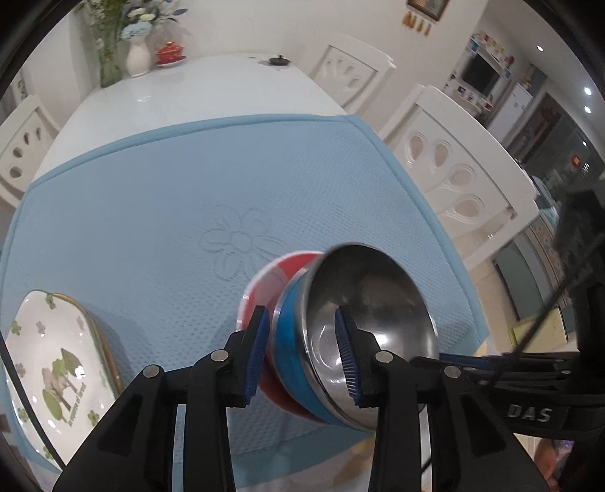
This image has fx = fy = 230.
Report the depth value at the blue mat at (x=188, y=170). Measure in mm. Digits only. Answer: 272
What's the straight distance from the blue mat at (x=188, y=170) over to the red bowl at (x=264, y=280)? Measure in mm. Digits only. Answer: 219
Is it the point at (x=479, y=239) or the red bowl at (x=264, y=280) that's closer to the camera? Answer: red bowl at (x=264, y=280)
depth from camera for the steel bowl at (x=371, y=295)
Measure in mm. Digits only. Answer: 156
Could you figure out which of the point at (x=192, y=139) and the point at (x=464, y=252) is farther away? Answer: point at (x=464, y=252)
If you stretched a string from the point at (x=389, y=166) straight to the steel bowl at (x=371, y=295), how long would it be? Measure in mm. Digits only. Answer: 291
Where along the depth axis is the point at (x=196, y=219), counting from the camera? Measure in mm. Digits only. Answer: 240
How far is the point at (x=389, y=166) from where the picture was taken? Measure in mm. Digits only. Answer: 360
